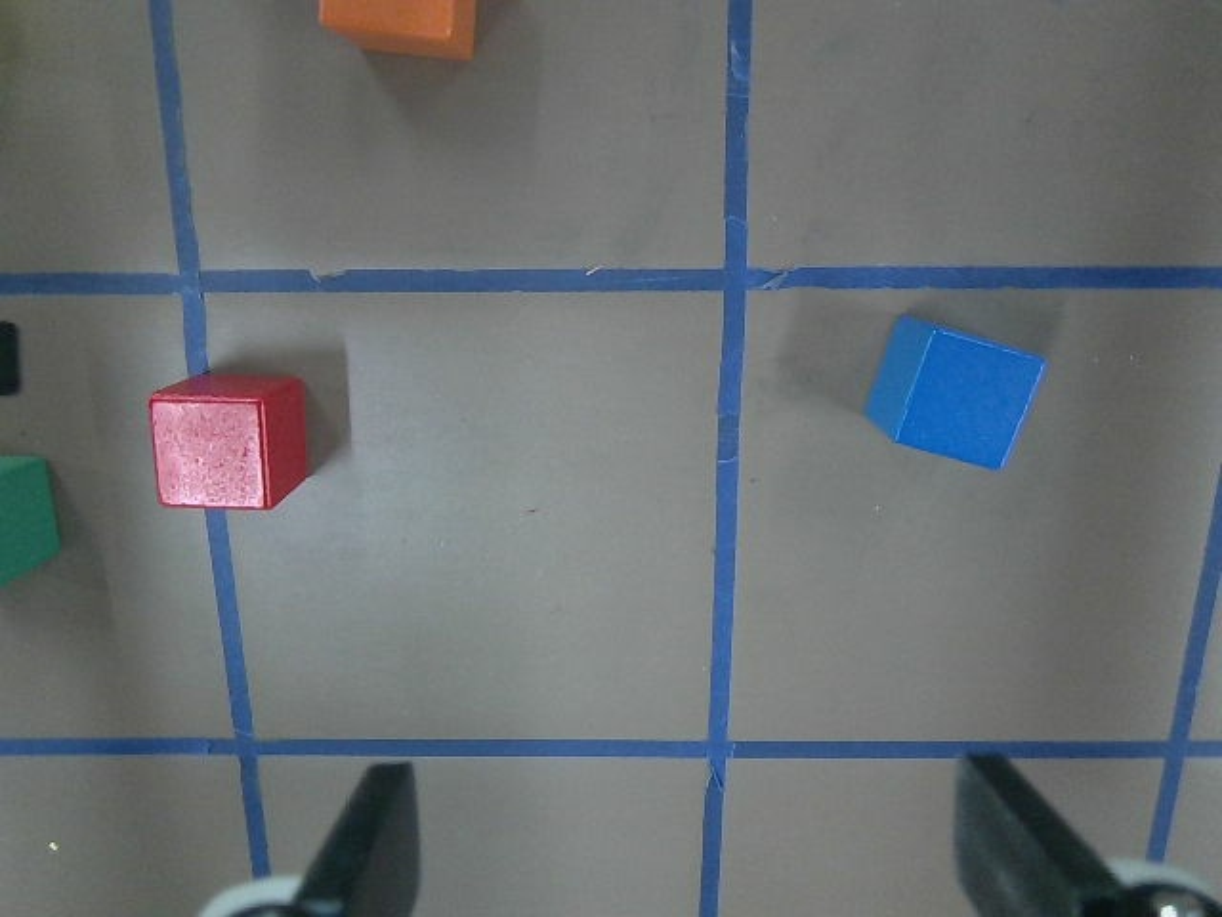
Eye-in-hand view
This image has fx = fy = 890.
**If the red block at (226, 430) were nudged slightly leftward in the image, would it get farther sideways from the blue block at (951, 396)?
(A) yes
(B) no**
A

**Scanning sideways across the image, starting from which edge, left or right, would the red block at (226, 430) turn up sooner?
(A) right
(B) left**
B

